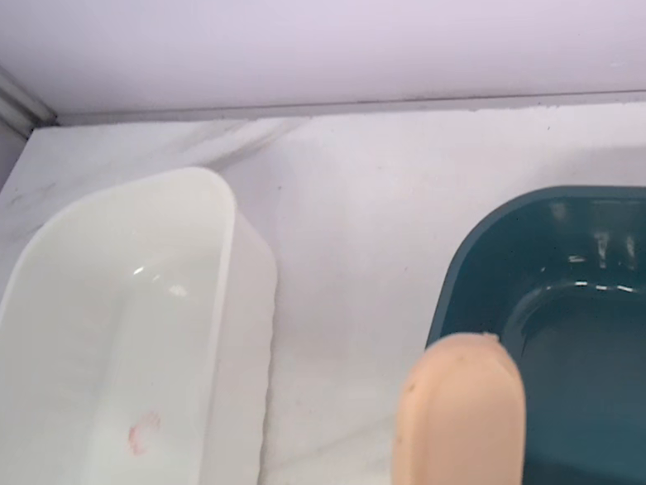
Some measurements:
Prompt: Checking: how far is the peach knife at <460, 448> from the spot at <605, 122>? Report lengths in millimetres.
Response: Straight line: 290 mm.

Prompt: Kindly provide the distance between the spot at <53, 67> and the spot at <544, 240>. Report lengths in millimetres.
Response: The distance is about 465 mm.

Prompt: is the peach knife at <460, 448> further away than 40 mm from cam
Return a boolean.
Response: true

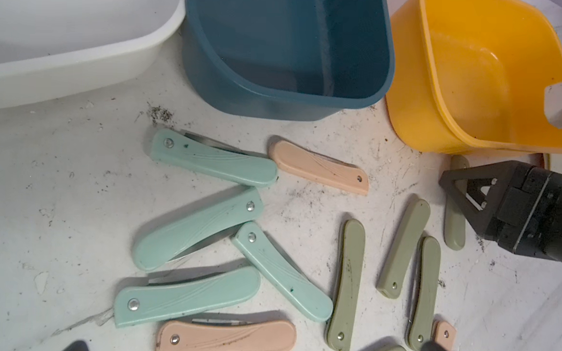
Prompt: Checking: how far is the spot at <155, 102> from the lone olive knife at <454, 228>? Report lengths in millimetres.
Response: Straight line: 314 mm.

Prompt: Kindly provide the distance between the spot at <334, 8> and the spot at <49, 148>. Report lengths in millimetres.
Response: The distance is about 261 mm.

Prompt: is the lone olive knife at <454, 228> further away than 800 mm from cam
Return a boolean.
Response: false

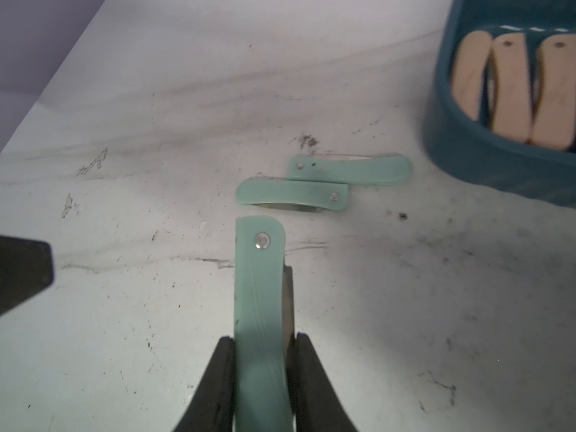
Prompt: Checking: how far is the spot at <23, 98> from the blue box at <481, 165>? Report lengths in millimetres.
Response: Straight line: 546 mm.

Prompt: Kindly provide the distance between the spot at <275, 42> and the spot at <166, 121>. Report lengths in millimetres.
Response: The distance is about 149 mm.

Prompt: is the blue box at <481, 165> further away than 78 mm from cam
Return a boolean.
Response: true

